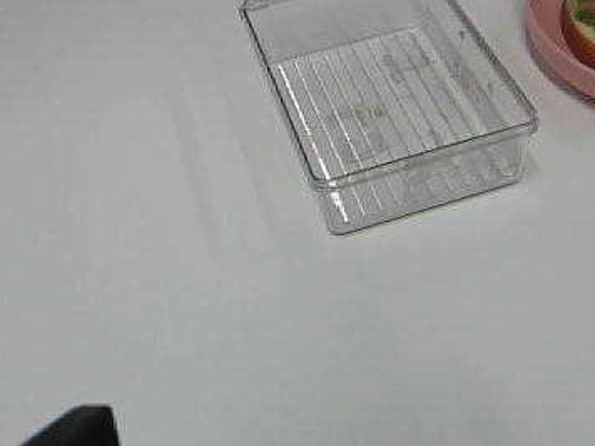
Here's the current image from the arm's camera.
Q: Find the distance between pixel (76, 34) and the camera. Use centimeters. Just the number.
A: 64.3
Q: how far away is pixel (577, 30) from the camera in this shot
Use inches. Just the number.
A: 21.1
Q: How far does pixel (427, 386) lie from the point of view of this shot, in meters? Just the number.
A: 0.400
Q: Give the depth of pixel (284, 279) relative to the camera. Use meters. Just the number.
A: 0.458
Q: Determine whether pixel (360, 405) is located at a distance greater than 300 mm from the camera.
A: Yes
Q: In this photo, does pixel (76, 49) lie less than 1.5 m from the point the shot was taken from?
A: Yes
